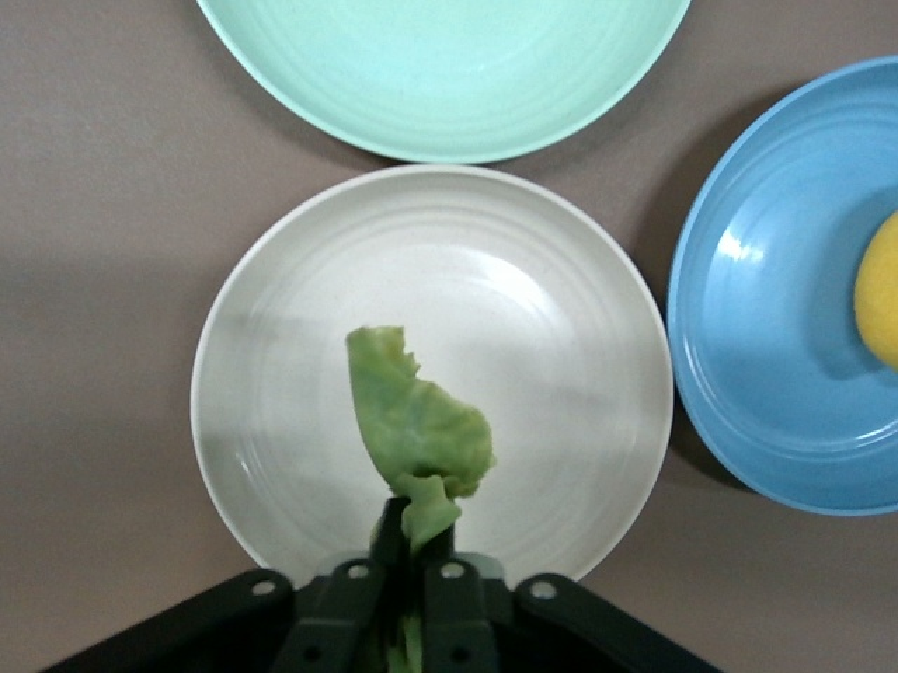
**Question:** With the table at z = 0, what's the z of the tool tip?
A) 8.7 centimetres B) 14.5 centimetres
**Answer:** A

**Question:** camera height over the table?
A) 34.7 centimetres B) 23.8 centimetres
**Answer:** B

